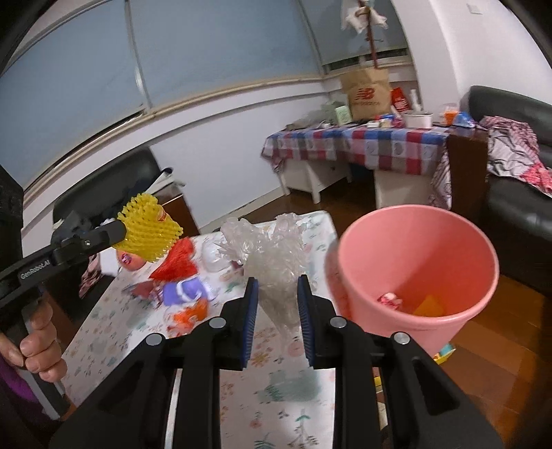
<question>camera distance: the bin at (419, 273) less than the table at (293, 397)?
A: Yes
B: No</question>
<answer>B</answer>
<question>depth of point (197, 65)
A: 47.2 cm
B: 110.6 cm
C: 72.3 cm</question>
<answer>B</answer>
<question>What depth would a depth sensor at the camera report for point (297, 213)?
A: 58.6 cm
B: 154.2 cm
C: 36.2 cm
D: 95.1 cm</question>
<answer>B</answer>
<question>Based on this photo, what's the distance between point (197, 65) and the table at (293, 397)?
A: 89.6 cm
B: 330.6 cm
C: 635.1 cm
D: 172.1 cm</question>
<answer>D</answer>
